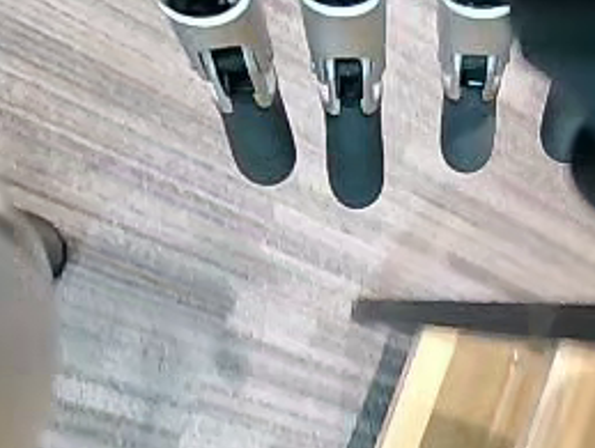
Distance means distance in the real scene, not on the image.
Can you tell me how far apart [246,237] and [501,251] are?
0.821 ft

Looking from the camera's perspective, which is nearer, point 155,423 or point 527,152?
point 155,423

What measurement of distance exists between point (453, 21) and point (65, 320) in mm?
456

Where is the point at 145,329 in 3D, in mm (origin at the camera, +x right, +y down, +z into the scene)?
(-114, 82, 551)

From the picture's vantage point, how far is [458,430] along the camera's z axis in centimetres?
50.3

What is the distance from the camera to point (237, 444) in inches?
22.16

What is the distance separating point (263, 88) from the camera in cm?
15.7

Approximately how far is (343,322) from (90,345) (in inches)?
7.92

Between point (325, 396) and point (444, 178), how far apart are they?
0.752 feet

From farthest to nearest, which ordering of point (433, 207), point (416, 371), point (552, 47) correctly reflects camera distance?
point (433, 207)
point (416, 371)
point (552, 47)

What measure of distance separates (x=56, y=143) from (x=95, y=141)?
26 millimetres

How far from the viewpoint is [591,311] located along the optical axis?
0.992 feet

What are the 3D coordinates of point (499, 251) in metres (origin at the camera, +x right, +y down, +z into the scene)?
(0.197, 0.026, 0.652)

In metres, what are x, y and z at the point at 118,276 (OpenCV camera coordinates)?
(-0.133, 0.041, 0.549)

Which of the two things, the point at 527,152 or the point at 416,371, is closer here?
the point at 416,371

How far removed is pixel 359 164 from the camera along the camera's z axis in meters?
0.169

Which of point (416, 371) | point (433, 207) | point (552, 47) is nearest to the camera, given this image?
point (552, 47)

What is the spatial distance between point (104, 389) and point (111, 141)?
18.7 centimetres

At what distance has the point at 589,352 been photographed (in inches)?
12.96

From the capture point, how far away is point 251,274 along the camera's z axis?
0.578 m

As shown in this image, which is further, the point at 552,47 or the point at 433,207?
the point at 433,207

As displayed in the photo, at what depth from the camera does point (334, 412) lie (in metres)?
0.588

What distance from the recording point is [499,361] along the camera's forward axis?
513mm
